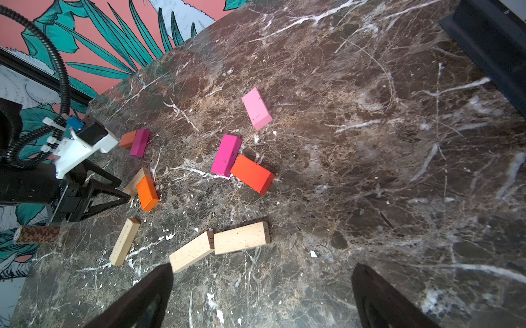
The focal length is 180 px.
To line the gripper up with the orange block at (247, 171), it needs to move 2cm left.
The side offset from the fingertips to the magenta block at (143, 133) works out to 27cm left.
From the end effector fingertips to the pink block at (256, 110) it is 23cm.
